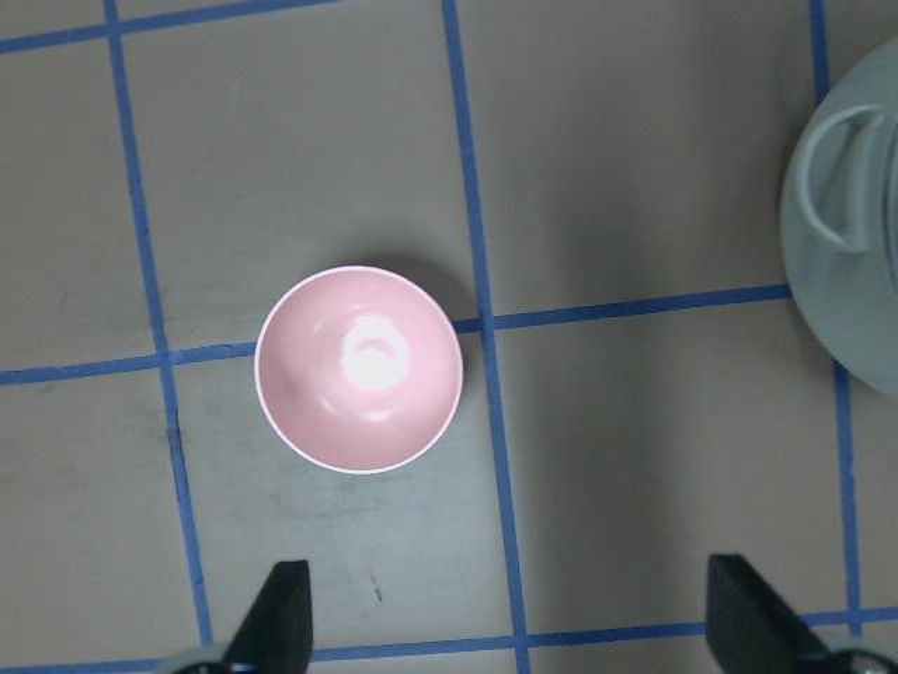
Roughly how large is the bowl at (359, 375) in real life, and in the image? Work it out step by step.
True size ≈ 13.5 cm
Edges: (256, 370), (462, 370)
Apparent size = 462 - 256 = 206 px
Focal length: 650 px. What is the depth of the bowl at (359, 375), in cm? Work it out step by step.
Distance = focal length * true size / apparent size = 650 * 13.5 / 206 = 42.6 cm
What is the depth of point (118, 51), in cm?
46.1
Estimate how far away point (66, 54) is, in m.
0.463
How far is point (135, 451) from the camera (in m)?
0.489
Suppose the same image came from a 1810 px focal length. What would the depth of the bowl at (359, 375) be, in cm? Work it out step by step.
Distance = focal length * true size / apparent size = 1810 * 13.5 / 206 = 118.6 cm
